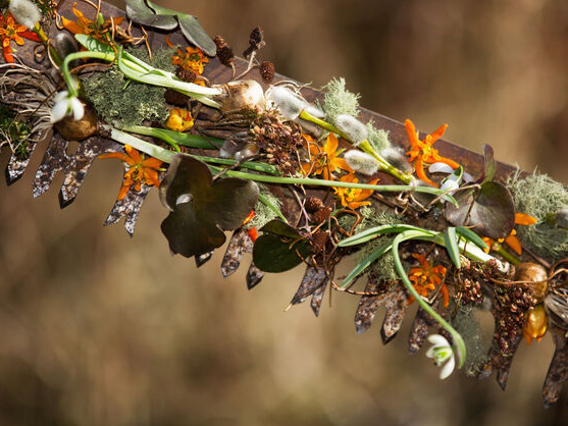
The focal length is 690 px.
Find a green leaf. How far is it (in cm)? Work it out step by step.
Pixel: (202, 206)
Edge pixels: (169, 247), (229, 177)
Apparent span = √((229 − 169)² + (247 − 177)²) = 92 px
True span ≈ 4.0 cm
Depth = focal length × true span / apparent span = 690 × 4.0 / 92 = 30.0 cm
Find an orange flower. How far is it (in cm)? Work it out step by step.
Pixel: (425, 151)
Edge pixels: (409, 119), (435, 184)
Apparent span = √((435 − 409)² + (184 − 119)²) = 70 px
True span ≈ 3.5 cm
Depth = focal length × true span / apparent span = 690 × 3.5 / 70 = 34.5 cm
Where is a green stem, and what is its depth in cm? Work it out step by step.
Pixel: (423, 302)
Edge pixels: (393, 242), (464, 361)
Apparent span = √((464 − 393)² + (361 − 242)²) = 139 px
True span ≈ 5.7 cm
Depth = focal length × true span / apparent span = 690 × 5.7 / 139 = 28.3 cm
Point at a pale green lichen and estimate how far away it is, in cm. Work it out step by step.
Pixel: (128, 93)
Edge pixels: (92, 103), (174, 69)
Apparent span = √((174 − 92)² + (103 − 69)²) = 89 px
True span ≈ 4.0 cm
Depth = focal length × true span / apparent span = 690 × 4.0 / 89 = 31.0 cm
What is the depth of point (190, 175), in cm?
28.9
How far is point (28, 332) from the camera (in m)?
0.44
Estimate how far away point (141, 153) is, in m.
0.32
